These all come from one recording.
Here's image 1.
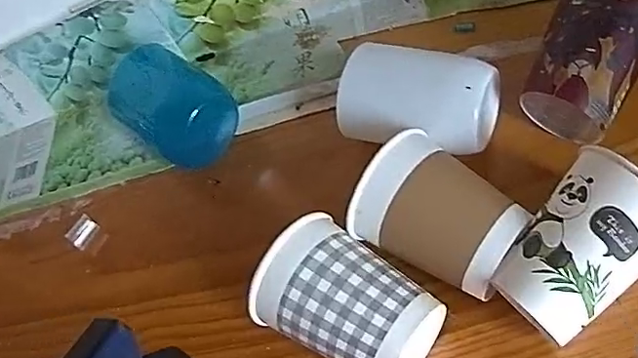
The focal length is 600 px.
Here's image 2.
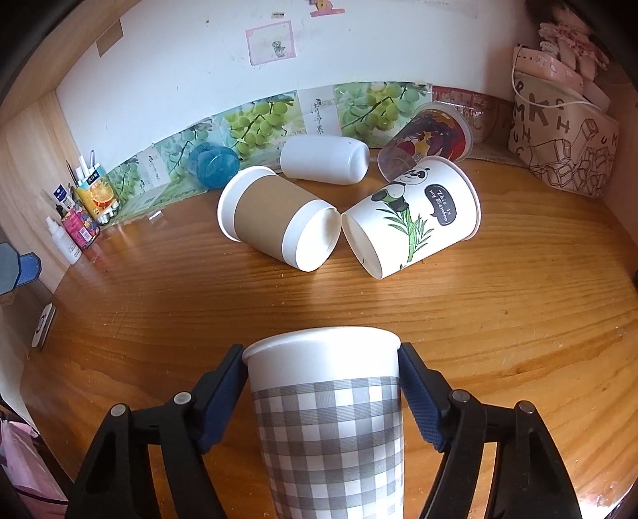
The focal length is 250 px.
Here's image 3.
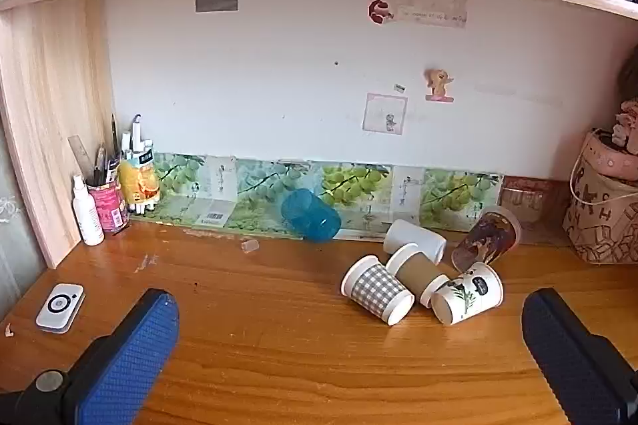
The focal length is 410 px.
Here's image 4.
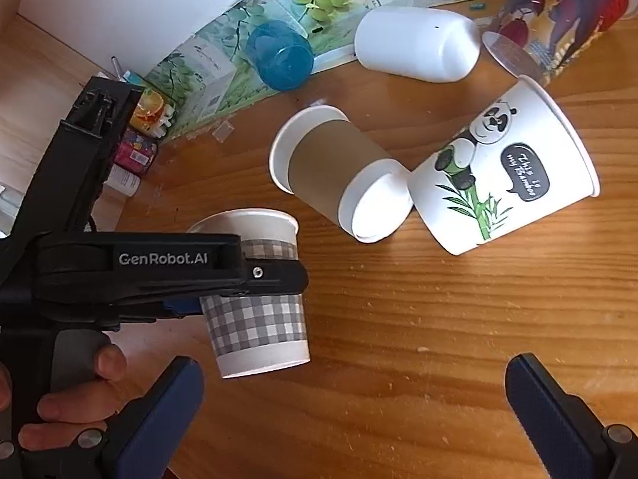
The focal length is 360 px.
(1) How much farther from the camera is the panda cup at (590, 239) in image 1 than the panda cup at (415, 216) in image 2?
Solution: 5.0 inches
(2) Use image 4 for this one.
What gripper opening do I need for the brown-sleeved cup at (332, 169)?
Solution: 2.1 inches
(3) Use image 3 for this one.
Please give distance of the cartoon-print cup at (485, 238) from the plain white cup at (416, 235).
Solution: 4.4 inches
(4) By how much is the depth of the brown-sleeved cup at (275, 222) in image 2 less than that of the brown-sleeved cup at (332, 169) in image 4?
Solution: 1.6 inches
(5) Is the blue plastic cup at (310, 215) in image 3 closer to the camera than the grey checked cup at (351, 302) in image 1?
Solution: No
